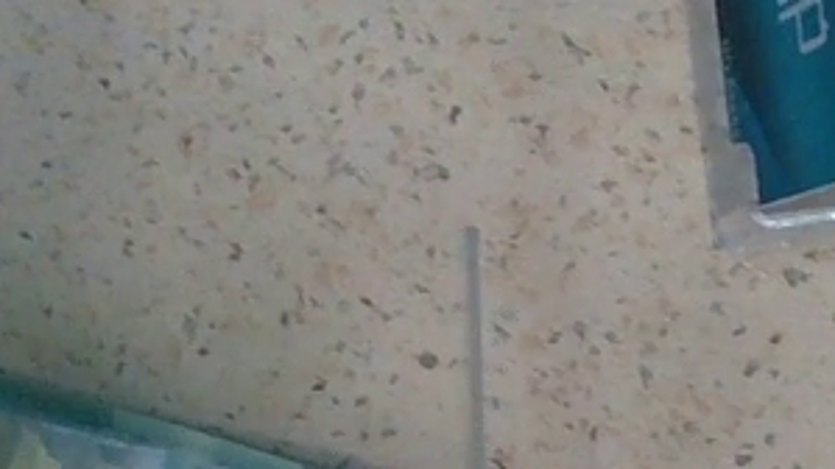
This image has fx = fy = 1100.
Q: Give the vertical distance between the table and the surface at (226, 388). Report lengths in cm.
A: 0.0 centimetres.
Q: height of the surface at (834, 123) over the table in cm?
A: 3.4 centimetres.
